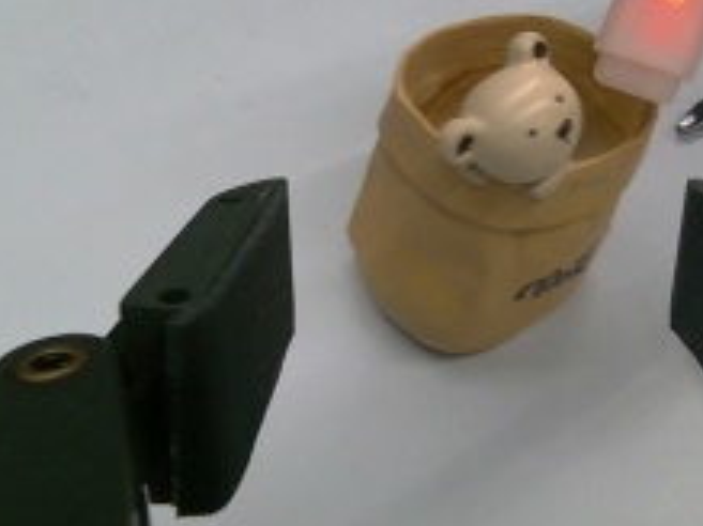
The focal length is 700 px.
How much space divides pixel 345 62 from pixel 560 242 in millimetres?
164

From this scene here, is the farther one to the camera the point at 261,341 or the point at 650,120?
the point at 650,120

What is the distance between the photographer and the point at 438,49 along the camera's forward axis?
7.93 inches

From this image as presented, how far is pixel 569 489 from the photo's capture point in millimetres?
196

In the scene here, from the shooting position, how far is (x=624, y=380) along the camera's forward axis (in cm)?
21.8

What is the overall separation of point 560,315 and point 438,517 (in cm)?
8.1

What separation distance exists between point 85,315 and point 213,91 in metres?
0.11

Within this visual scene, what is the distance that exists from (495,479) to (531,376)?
36mm

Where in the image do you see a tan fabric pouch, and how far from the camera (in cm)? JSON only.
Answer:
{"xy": [483, 258], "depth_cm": 18.3}

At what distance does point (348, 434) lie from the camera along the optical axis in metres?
0.21

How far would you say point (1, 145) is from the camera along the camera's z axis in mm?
273

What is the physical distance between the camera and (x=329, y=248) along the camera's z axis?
0.814ft

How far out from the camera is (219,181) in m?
0.27

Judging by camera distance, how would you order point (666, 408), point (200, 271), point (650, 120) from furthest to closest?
1. point (666, 408)
2. point (650, 120)
3. point (200, 271)

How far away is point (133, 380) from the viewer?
78 mm

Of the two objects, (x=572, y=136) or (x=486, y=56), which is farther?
(x=486, y=56)

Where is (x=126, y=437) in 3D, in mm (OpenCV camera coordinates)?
(-19, 15, 65)

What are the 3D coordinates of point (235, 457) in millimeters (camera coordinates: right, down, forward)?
(-13, 22, 84)
